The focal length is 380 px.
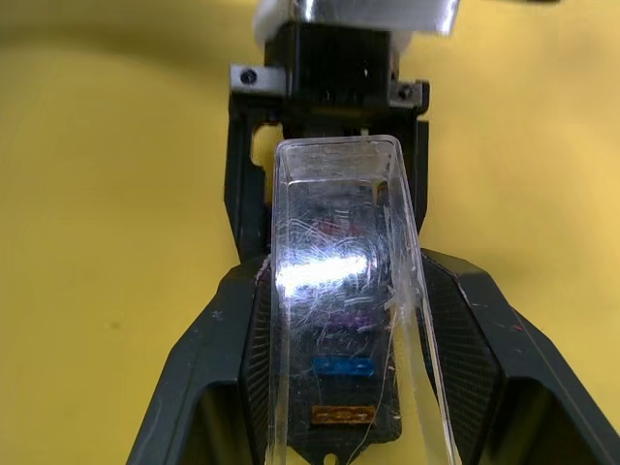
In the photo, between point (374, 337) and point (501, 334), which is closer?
point (501, 334)

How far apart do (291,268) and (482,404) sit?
54 millimetres

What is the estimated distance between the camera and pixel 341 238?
0.105 meters

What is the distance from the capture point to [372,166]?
0.382 ft

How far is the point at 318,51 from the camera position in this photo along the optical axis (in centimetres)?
12.3

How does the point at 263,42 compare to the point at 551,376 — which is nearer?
the point at 551,376

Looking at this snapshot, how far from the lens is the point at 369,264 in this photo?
10.1 cm

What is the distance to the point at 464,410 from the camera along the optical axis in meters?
0.067

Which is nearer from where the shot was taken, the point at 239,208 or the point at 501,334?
the point at 501,334

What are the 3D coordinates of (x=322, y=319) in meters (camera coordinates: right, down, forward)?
(0.003, 0.021, 0.094)

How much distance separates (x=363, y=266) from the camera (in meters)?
0.101

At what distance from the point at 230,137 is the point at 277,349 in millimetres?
82

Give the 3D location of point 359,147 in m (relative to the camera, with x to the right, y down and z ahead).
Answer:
(0.015, -0.026, 0.117)

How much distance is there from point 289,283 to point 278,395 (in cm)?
2.7

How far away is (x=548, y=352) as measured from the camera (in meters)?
0.061

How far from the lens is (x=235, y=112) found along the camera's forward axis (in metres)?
0.137

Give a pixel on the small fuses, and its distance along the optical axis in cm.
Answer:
(344, 368), 9.1 cm
